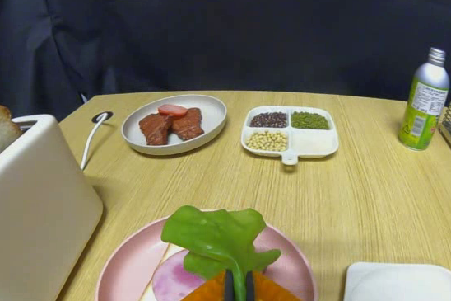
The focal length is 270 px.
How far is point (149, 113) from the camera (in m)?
0.520
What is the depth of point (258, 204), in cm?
32.4
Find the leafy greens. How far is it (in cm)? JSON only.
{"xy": [219, 237], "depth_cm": 15.9}
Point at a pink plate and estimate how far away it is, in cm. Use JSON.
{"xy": [116, 282], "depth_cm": 21.1}
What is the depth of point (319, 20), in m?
0.546
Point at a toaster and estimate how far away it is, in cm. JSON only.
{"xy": [15, 221], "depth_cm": 16.8}
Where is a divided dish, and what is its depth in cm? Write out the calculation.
Location: (290, 131)
Edges: (241, 135), (338, 135)
Size in pixels = 338 - 241 = 97 px
Real size ≈ 16.0 cm
Depth = focal length × real size / size in pixels = 270 × 16.0 / 97 = 44.5 cm
